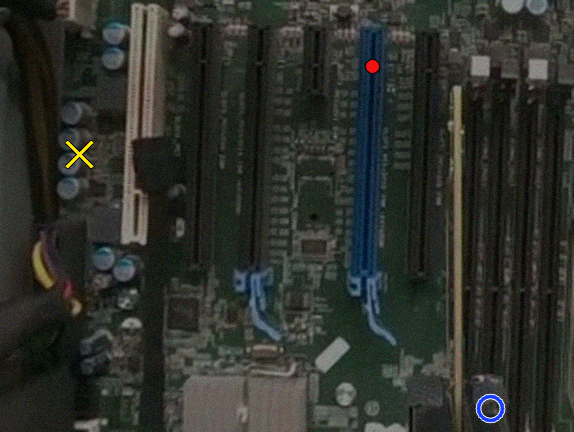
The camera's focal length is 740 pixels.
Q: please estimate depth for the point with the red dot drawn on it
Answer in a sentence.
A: Measured from the camera, the point with the red dot drawn on it is 0.264 m away.
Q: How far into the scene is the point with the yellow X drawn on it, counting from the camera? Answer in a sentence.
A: The depth of the point with the yellow X drawn on it is 0.284 m.
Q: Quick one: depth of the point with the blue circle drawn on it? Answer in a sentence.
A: The distance from the camera to the point with the blue circle drawn on it is 0.136 m.
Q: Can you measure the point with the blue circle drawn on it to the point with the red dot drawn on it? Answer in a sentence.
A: From the point with the blue circle drawn on it to the point with the red dot drawn on it it is 0.157 m.
